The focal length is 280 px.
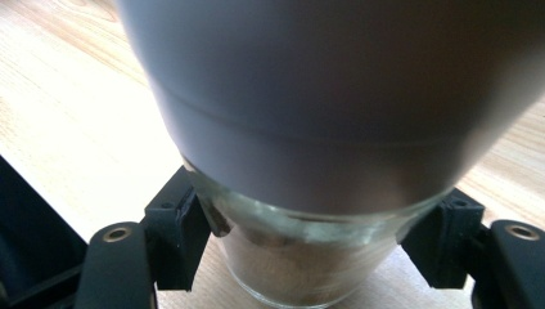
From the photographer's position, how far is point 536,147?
0.498 ft

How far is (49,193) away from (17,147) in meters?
0.042

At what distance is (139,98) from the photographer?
17.6cm

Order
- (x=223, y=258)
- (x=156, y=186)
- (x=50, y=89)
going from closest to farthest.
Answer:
1. (x=223, y=258)
2. (x=156, y=186)
3. (x=50, y=89)

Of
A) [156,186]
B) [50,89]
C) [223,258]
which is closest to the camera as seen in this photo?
[223,258]

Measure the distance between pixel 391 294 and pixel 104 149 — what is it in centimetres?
15.5

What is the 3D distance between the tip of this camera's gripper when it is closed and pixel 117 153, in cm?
9.9

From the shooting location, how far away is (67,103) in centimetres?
17.2

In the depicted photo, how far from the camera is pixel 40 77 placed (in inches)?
7.37

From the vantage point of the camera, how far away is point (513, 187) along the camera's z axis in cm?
13.5

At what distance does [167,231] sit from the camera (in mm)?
68

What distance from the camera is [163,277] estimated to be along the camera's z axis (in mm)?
71

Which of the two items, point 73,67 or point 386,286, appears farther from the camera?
point 73,67

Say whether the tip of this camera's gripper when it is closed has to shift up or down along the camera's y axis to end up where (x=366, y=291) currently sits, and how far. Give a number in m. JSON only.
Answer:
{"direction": "down", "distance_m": 0.047}

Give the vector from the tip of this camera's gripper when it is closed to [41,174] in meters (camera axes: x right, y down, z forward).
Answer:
(-0.126, 0.003, 0.029)

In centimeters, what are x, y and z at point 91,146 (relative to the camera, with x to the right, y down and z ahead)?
(-9.9, -0.5, 15.3)

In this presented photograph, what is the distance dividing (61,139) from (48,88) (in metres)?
0.052

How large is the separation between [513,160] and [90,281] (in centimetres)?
18.7

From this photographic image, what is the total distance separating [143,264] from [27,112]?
17.2 centimetres

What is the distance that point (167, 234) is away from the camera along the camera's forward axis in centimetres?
6.8

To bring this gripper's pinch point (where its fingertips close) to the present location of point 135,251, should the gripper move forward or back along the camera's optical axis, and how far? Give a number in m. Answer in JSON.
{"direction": "back", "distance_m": 0.055}

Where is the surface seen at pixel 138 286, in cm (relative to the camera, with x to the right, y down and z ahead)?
(-2.4, 2.4, 5.0)

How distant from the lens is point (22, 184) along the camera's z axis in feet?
0.480

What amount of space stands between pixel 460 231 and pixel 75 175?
16.4 centimetres

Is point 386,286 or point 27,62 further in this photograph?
point 27,62

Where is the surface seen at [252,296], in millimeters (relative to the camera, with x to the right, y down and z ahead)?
(-6, 47, 92)

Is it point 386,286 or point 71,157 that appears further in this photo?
point 71,157
